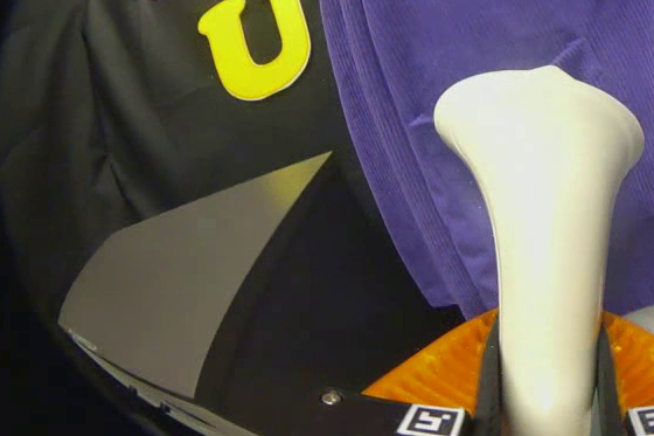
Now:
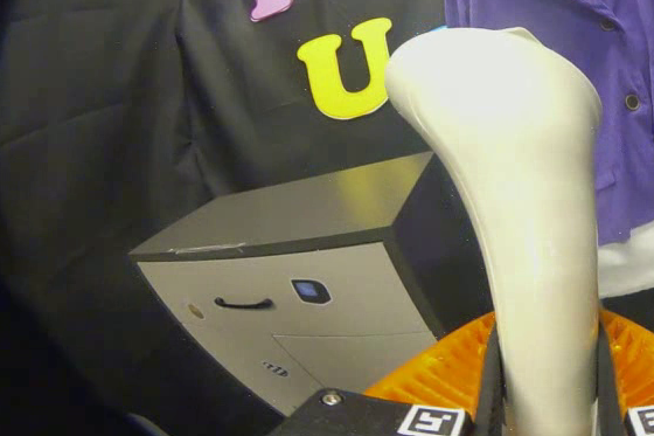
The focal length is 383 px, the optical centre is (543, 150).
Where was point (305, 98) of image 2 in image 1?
[211, 81]
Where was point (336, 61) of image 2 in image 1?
[241, 28]
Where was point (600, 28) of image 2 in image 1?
out of view
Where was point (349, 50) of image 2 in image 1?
[255, 12]
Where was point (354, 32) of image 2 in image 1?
out of view
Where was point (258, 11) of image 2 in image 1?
out of view
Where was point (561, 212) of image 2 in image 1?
moved
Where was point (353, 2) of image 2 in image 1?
out of view
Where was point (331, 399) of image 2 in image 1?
on the gripper
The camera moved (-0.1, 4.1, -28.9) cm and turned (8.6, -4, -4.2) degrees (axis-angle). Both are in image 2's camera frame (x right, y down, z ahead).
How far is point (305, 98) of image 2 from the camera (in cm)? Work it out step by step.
In image 1: (211, 81)
Lens distortion: too large to triangulate
Depth by eye ≈ 101.1 cm
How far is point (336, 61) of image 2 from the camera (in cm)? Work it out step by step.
In image 1: (241, 28)
Lens distortion: too large to triangulate
Depth by eye ≈ 102.2 cm
